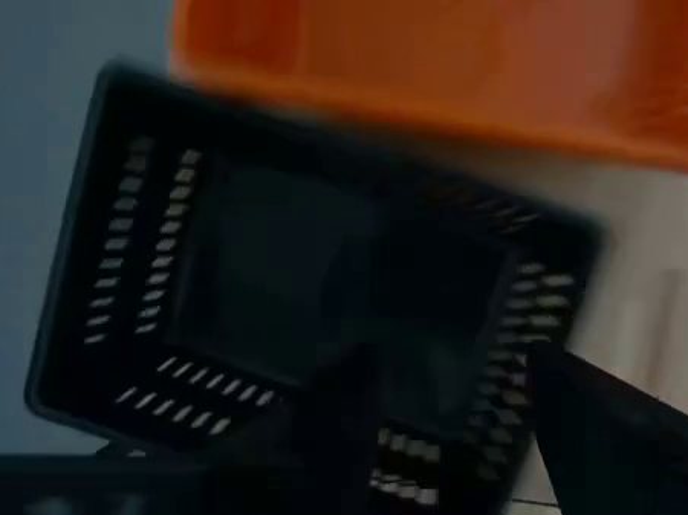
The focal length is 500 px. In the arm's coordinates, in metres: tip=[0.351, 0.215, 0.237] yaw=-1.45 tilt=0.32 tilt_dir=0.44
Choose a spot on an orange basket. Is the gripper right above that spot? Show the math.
Orange basket: pixel (619, 78)
Going straight down, the gripper lands at: (468, 290)
Gap right in the image ≈ 0.055 m
Gap up in the image ≈ 0.088 m
Image right, in the arm's axes = (cos(yaw), sin(yaw)) = (cos(-1.45), sin(-1.45)) = (0.121, -0.993)
Image up, in the arm's axes = (-sin(yaw), cos(yaw)) = (0.993, 0.121)
Move = gap right × image right + gap up × image up = 0.055 × (0.121, -0.993) + 0.088 × (0.993, 0.121) = (0.094, -0.044) m
Target = tip + move = (0.351, 0.215) + (0.094, -0.044) = (0.445, 0.171) m
Distance to move = √(0.094² + (-0.044)²) = 0.104 m
Lined up (within 0.02 m)? 0.104 ≥ 0.02, so no
